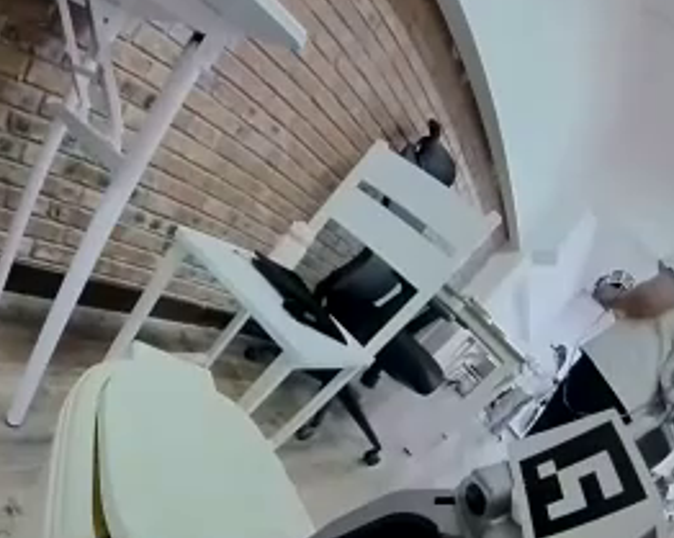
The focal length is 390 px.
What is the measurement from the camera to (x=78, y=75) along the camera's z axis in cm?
53.8

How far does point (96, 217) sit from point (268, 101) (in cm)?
80.2

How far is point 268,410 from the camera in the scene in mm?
1300

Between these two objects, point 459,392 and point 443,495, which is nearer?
point 443,495

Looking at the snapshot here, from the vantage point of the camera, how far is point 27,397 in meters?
0.488

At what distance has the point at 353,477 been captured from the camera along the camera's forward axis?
1337 mm

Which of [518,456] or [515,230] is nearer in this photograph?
[518,456]

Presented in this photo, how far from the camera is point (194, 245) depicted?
0.720 metres

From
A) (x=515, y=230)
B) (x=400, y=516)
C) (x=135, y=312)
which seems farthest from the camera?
(x=515, y=230)

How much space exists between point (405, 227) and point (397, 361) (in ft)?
1.640

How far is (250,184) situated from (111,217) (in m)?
0.815

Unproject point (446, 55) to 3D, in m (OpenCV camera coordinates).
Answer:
(0.450, -0.803, 1.556)

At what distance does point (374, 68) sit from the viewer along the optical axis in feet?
4.418

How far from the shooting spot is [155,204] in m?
1.035

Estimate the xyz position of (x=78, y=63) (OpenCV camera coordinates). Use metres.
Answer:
(-0.372, -0.363, 0.528)

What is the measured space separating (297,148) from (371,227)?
0.446 metres

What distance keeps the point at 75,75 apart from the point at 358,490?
1.438 metres

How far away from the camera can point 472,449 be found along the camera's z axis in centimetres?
328.1

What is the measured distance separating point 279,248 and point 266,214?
0.443 metres

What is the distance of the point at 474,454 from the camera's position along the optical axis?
3.229m

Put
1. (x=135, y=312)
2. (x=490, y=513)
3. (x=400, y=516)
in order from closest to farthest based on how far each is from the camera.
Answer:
(x=490, y=513) → (x=400, y=516) → (x=135, y=312)

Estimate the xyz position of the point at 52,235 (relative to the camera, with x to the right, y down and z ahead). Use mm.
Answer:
(-707, -127, 838)

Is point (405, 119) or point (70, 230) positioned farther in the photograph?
point (405, 119)
